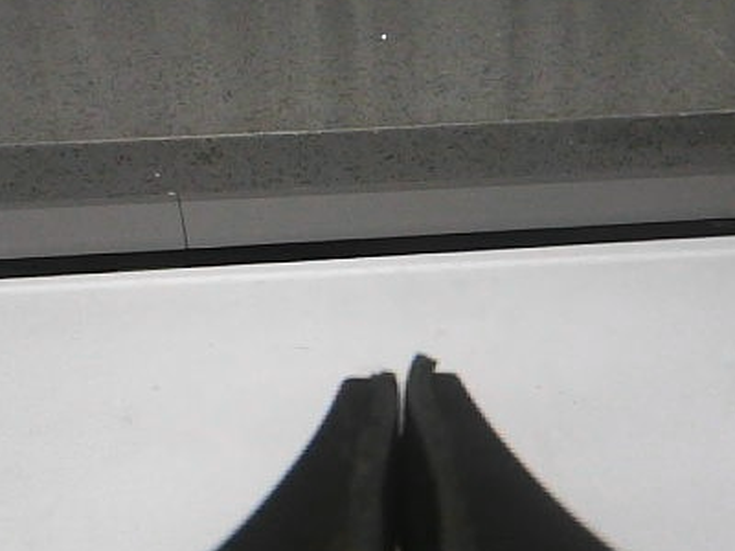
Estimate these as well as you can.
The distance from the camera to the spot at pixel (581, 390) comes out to 19.3 inches.
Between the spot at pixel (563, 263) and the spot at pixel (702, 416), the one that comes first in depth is the spot at pixel (702, 416).
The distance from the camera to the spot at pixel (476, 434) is 4.0 inches.
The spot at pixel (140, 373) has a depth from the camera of 20.4 inches.
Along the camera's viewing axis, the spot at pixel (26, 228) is 23.1 inches out.
